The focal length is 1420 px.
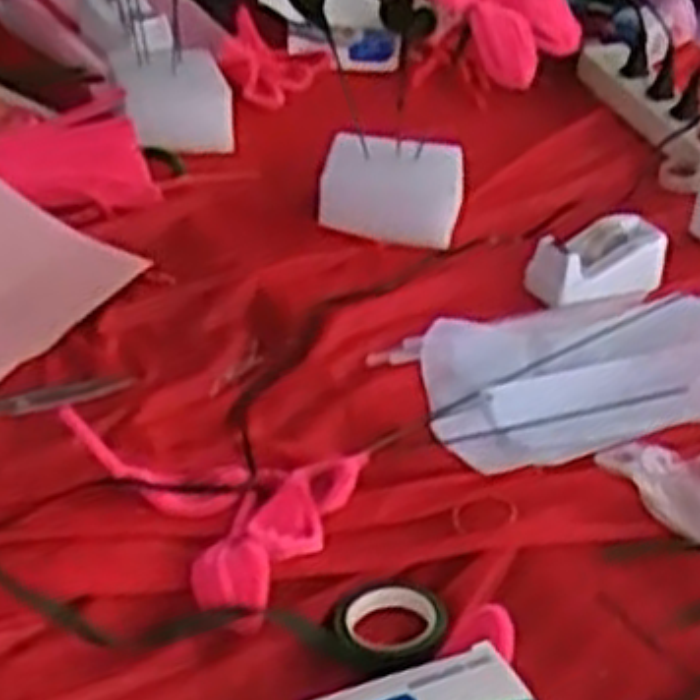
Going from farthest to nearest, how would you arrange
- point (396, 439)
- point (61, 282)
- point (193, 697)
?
point (61, 282), point (396, 439), point (193, 697)

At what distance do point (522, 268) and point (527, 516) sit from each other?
282 millimetres

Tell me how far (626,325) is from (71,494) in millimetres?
417

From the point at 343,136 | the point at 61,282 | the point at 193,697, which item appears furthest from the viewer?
the point at 343,136

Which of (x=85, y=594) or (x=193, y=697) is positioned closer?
(x=193, y=697)

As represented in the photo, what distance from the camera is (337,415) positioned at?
0.911 metres

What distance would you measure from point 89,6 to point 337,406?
605mm

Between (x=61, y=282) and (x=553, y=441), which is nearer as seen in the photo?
(x=553, y=441)

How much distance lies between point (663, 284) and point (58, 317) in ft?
1.462

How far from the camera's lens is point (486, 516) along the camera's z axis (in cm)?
83.2

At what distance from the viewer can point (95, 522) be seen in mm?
813

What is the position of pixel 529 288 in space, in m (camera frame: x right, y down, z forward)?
(0.132, -0.045, 1.039)

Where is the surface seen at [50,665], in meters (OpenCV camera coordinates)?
(-0.150, 0.159, 0.726)

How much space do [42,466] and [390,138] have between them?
0.438 m

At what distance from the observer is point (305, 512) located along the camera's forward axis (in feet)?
2.717

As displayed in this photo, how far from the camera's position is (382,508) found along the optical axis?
84.3 cm

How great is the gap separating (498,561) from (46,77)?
68.4 cm

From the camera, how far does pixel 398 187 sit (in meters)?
1.106

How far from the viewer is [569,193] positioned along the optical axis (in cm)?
120.7

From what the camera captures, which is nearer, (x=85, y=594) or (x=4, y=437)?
(x=85, y=594)

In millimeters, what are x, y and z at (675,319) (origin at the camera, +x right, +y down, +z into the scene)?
(238, -23, 1025)

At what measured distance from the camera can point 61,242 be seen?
1.060m

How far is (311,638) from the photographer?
2.456ft
